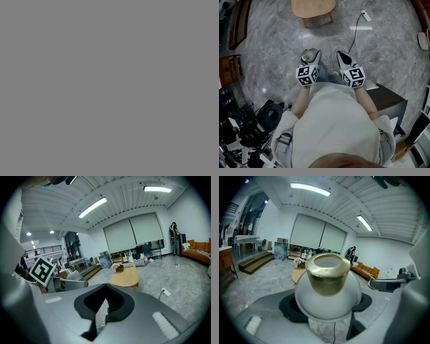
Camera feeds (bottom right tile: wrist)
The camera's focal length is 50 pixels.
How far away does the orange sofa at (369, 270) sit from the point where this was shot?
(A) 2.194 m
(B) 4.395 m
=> A
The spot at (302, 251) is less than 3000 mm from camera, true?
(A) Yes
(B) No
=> A
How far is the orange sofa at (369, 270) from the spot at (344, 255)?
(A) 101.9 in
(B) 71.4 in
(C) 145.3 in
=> B
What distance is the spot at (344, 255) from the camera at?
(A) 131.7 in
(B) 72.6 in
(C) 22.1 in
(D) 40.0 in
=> A
